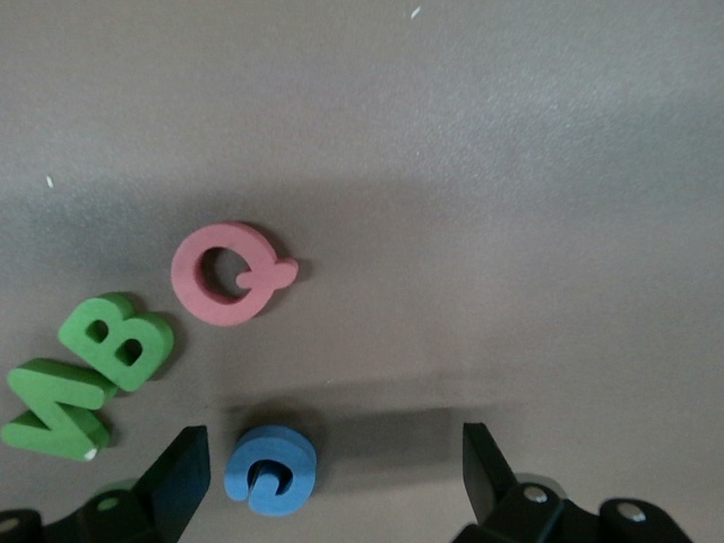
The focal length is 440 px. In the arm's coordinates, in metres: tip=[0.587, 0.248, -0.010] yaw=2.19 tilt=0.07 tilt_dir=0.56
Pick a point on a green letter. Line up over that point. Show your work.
Green letter: at (63, 430)
Where the gripper would land: (335, 432)
Error right in the picture ≈ -0.092 m
Error up in the picture ≈ 0.010 m
Picture right, in the arm's axes = (cos(yaw), sin(yaw)) = (cos(2.19), sin(2.19)) = (-0.580, 0.814)
Picture up, in the arm's axes = (-sin(yaw), cos(yaw)) = (-0.814, -0.580)
Move = error right × picture right + error up × picture up = -0.092 × (-0.580, 0.814) + 0.010 × (-0.814, -0.580) = (0.045, -0.081) m
New position = tip + move = (0.587, 0.248) + (0.045, -0.081) = (0.632, 0.167) m
Distance to move = √(0.045² + (-0.081)²) = 0.093 m
Lined up to begin with (within 0.02 m)? 0.093 ≥ 0.02, so no
